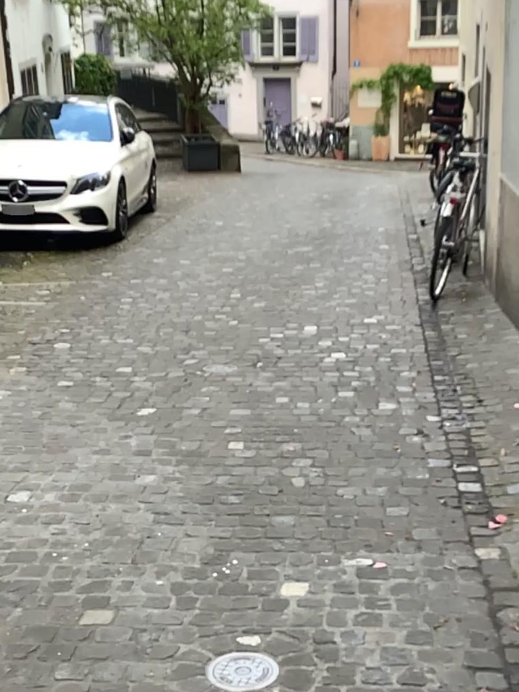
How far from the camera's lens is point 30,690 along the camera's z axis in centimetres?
278

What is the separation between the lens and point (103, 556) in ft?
11.7

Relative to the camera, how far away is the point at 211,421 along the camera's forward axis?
484cm

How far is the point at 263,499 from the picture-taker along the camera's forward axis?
4013 millimetres

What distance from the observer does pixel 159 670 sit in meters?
2.88

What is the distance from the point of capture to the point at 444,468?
13.9 feet

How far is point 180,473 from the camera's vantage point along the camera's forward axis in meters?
4.27

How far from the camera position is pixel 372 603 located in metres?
3.23
